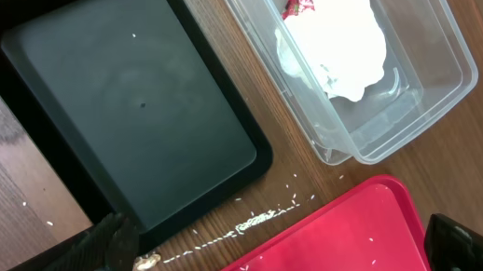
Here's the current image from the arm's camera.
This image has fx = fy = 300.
Q1. Is the black tray at x=144, y=131 within 0.6 meters of the gripper's fingertips in a straight line?
A1. yes

Q2. For a robot that picked up the red tray at x=351, y=248, which way would it carry it to reach the black tray at x=144, y=131, left or right in the frame?
A2. left

Q3. Moving the red wrapper toward the black tray at x=144, y=131: is that a move to the left or to the right in this view?
A3. left

Q4. Considering only the image's vertical axis, to reach the black tray at x=144, y=131, which way does the red wrapper need to move?
A4. down

